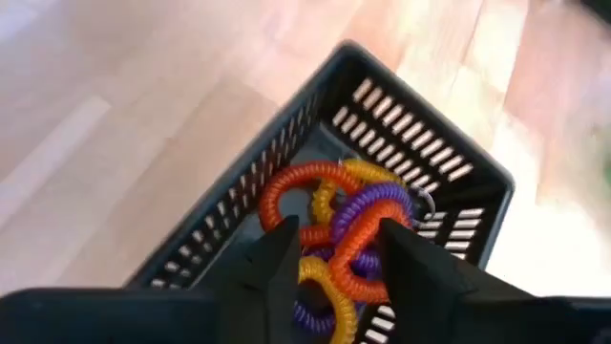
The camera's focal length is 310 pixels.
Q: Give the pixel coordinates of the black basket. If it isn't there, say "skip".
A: (410,143)
